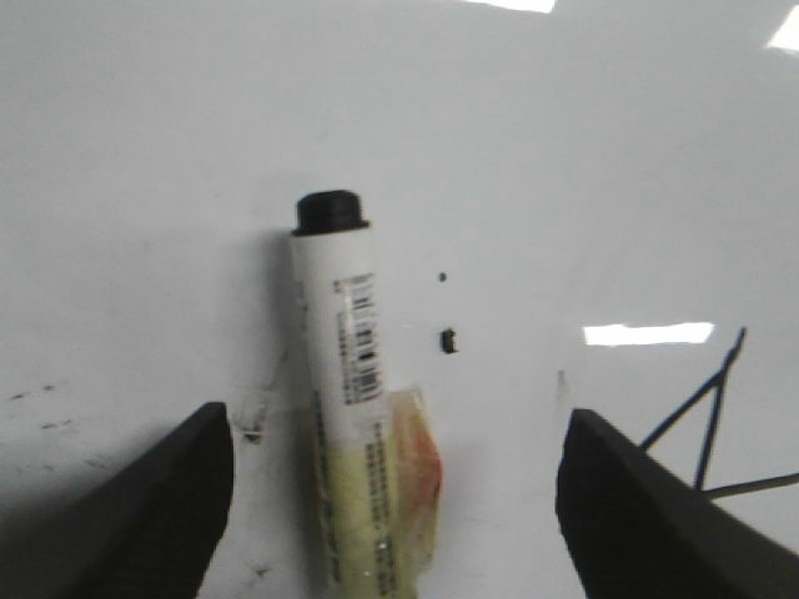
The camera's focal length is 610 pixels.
| side offset from the jaws to the marker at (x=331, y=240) | left by 1.3 centimetres |
| wrist frame vert delta from the gripper axis to the marker | up by 3.6 centimetres |
| the marker ahead of fingertips along the approach axis | 1.6 centimetres |
